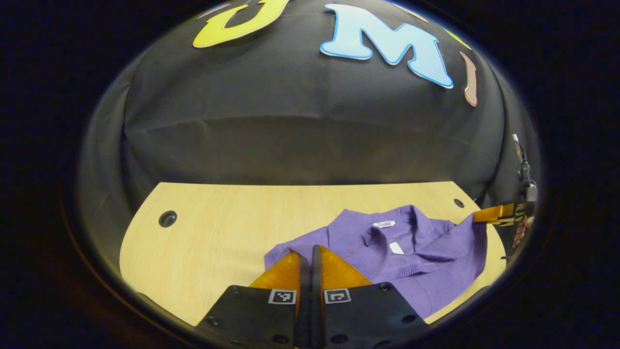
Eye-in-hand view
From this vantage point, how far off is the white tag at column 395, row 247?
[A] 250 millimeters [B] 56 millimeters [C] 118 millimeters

A

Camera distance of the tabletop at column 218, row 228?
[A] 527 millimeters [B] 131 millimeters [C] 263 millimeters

C

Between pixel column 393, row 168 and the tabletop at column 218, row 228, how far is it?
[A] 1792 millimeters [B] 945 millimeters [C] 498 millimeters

C

